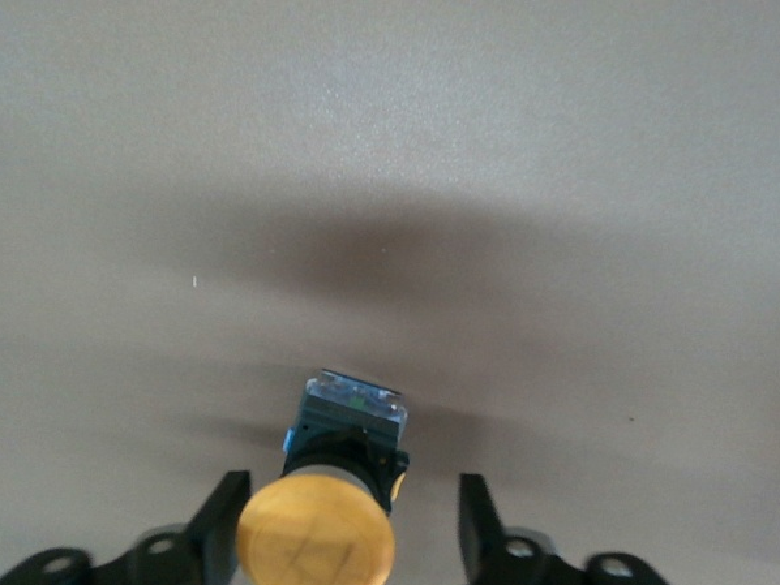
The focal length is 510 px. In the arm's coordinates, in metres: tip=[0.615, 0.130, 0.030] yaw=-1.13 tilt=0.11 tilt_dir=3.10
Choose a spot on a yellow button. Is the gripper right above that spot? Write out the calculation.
Yellow button: at (315, 534)
Where the gripper would land: (358, 498)
Offset right in the image ≈ -0.005 m
Offset up in the image ≈ 0.019 m (measured in the arm's xy plane; from this camera angle, the point appears below the landing spot)
Image right, in the arm's axes = (cos(yaw), sin(yaw)) = (cos(-1.13), sin(-1.13)) = (0.427, -0.904)
Image up, in the arm's axes = (-sin(yaw), cos(yaw)) = (0.904, 0.427)
Move = offset right · image right + offset up · image up = -0.005 · (0.427, -0.904) + 0.019 · (0.904, 0.427) = (0.015, 0.013) m
Target = tip + move = (0.615, 0.130) + (0.015, 0.013) = (0.630, 0.143) m
Distance to move = √(0.015² + 0.013²) = 0.01985 m
Lined up (within 0.02 m)? 0.01985 < 0.02, so yes
